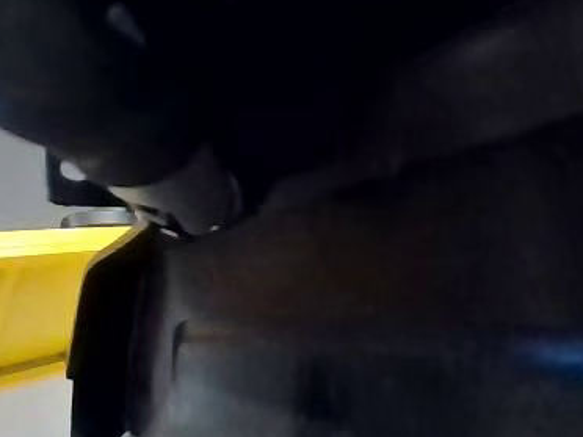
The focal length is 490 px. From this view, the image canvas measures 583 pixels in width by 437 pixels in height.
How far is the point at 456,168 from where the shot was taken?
0.354 ft

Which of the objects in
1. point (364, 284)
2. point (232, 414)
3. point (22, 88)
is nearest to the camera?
point (22, 88)

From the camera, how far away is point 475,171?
10.5 cm

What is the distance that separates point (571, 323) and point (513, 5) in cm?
6.2

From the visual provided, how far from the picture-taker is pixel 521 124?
9.8cm

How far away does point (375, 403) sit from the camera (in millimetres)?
122

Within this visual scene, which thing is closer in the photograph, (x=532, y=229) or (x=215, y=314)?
(x=532, y=229)

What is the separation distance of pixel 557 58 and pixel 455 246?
0.136 ft

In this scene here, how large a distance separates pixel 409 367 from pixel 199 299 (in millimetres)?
94

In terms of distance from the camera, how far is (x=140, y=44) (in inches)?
4.17

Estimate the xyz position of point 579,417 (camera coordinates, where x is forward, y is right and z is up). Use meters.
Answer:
(0.089, 0.052, -0.036)

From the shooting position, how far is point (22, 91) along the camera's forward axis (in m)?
0.090

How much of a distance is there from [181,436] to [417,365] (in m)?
0.116

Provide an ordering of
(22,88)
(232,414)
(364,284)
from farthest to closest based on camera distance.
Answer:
(232,414) > (364,284) > (22,88)

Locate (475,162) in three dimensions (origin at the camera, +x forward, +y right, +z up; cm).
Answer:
(10.5, 3.9, 1.2)

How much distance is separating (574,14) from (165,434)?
0.196 m

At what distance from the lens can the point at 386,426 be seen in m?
0.121

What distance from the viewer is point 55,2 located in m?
0.079

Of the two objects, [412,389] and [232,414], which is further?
[232,414]

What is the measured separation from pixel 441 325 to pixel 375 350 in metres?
0.020

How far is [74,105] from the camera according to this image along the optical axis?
94 mm

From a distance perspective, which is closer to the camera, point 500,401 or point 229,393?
point 500,401

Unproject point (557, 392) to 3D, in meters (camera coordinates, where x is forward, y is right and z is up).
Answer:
(0.092, 0.050, -0.033)
